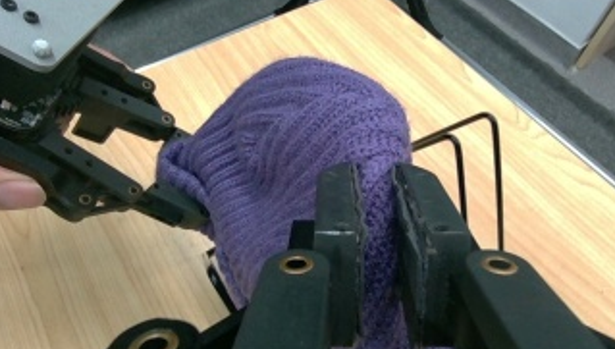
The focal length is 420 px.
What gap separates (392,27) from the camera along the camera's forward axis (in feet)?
1.678

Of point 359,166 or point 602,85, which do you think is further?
point 602,85

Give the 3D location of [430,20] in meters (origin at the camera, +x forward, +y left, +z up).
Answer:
(1.451, -0.439, 0.548)

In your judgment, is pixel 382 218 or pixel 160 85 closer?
pixel 382 218

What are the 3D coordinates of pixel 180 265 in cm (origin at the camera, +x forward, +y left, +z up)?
(35.3, 10.4, -7.4)

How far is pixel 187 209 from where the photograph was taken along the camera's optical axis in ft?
0.743

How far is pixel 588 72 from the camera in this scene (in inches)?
50.93

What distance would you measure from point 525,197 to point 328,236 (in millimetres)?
364

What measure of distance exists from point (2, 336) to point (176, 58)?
12.04 inches

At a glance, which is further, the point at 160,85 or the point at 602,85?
the point at 602,85

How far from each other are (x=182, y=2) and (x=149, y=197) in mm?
1518

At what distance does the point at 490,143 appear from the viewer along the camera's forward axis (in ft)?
1.359

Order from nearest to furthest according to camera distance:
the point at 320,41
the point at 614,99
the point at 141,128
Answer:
1. the point at 141,128
2. the point at 320,41
3. the point at 614,99

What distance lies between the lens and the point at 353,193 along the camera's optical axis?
0.304 ft

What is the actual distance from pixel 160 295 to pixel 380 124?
278 millimetres

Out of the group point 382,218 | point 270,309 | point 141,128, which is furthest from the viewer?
point 141,128

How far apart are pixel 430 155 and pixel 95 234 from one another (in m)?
0.312

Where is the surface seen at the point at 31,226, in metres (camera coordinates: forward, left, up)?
(0.376, 0.235, -0.045)

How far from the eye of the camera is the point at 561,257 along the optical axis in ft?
1.141

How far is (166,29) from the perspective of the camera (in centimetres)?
146.7

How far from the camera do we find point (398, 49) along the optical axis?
491 mm

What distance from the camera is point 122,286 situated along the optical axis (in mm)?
345

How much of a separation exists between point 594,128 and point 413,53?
0.996 meters
